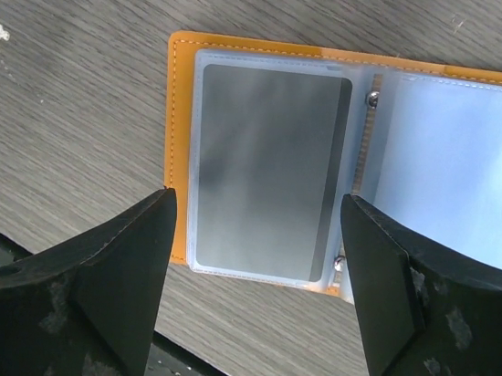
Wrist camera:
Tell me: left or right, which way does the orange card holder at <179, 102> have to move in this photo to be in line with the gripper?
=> right
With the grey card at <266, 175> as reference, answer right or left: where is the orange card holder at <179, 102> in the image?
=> left
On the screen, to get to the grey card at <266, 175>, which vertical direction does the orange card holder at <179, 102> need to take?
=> down
